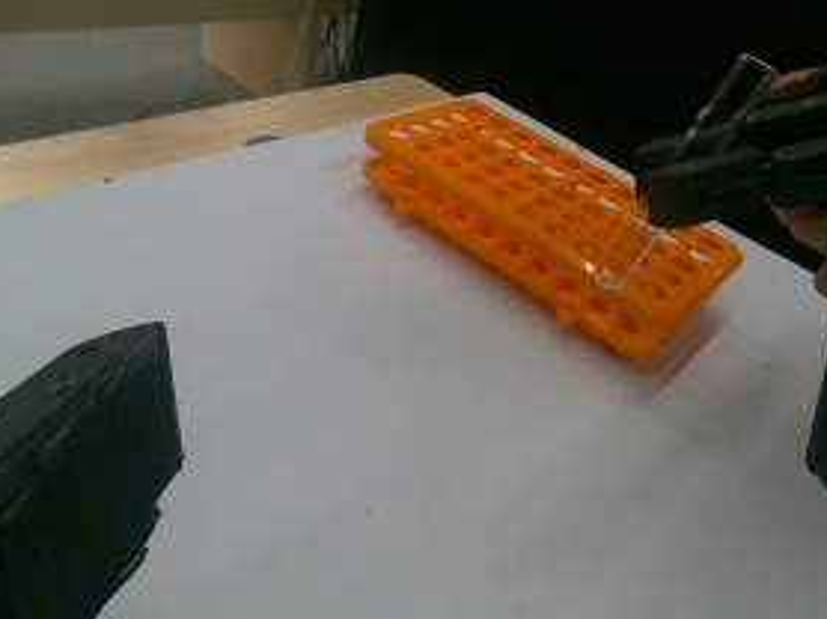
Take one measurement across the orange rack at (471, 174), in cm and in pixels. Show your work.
True span ≈ 24.2 cm
Edge pixels: (372, 125), (695, 311)
Span in pixels = √((695 − 372)² + (311 − 125)²) = 373 px
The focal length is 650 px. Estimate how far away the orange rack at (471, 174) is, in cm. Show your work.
Distance from the camera = focal length × true span / span in pixels = 650 × 24.2 / 373 = 42.2 cm
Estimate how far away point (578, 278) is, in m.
0.374
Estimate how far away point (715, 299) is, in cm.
46.3
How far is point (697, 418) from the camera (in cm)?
36.3
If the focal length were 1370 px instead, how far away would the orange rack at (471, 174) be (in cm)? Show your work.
Distance from the camera = focal length × true span / span in pixels = 1370 × 24.2 / 373 = 88.9 cm
